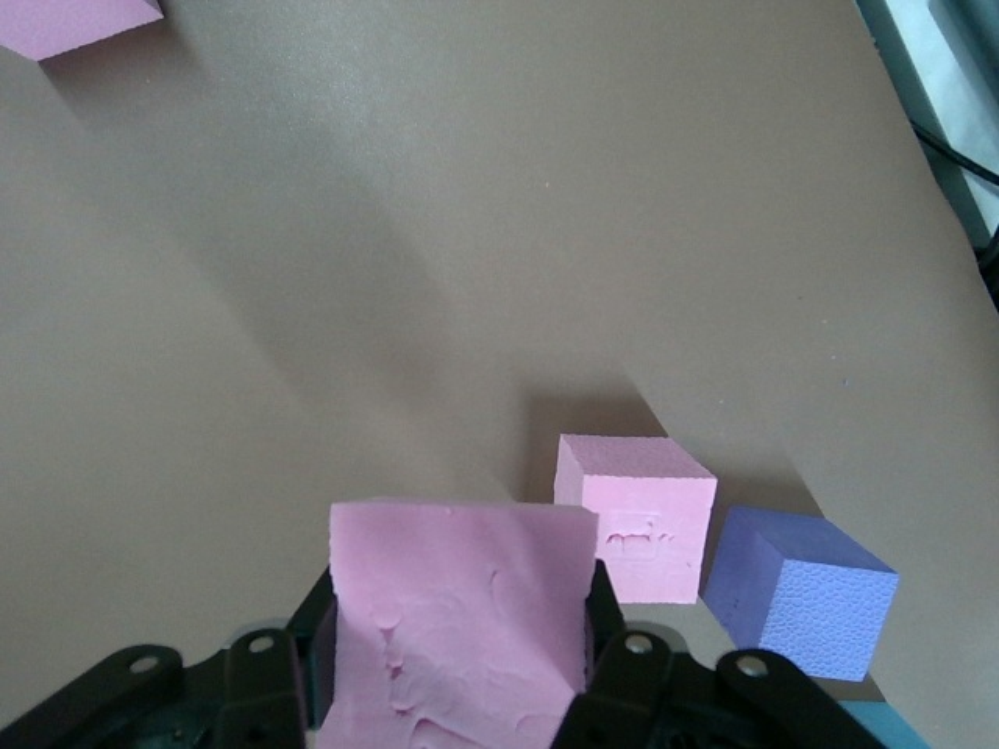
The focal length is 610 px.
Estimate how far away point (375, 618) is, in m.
0.133
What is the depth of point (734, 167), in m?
0.297
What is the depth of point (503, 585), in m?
0.133
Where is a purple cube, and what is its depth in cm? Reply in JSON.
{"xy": [796, 592], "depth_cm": 28.2}
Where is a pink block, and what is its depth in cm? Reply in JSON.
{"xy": [650, 492], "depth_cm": 26.6}
